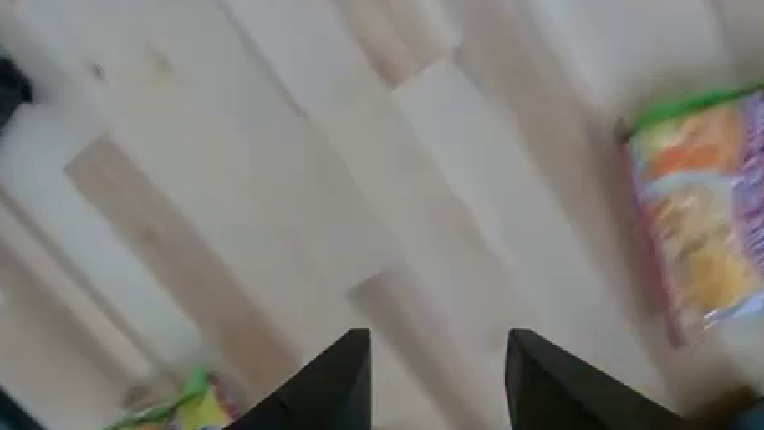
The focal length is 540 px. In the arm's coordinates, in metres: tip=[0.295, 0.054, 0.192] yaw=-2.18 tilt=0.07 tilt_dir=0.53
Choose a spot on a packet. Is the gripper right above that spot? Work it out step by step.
Packet: at (741, 154)
Where the gripper would land: (430, 177)
Error right in the picture: about 0.147 m
Error up in the picture: about 0.020 m
Picture right, in the arm's axes = (cos(yaw), sin(yaw)) = (cos(-2.18), sin(-2.18)) = (-0.572, -0.820)
Picture up, in the arm's axes = (-sin(yaw), cos(yaw)) = (0.820, -0.572)
Move = error right * picture right + error up * picture up = 0.147 * (-0.572, -0.820) + 0.020 * (0.820, -0.572) = (-0.068, -0.132) m
New position = tip + move = (0.295, 0.054) + (-0.068, -0.132) = (0.227, -0.078) m
Length of the move = sqrt((-0.068)^2 + (-0.132)^2) = 0.148 m
Lined up (within 0.02 m)? 0.148 >= 0.02, so no
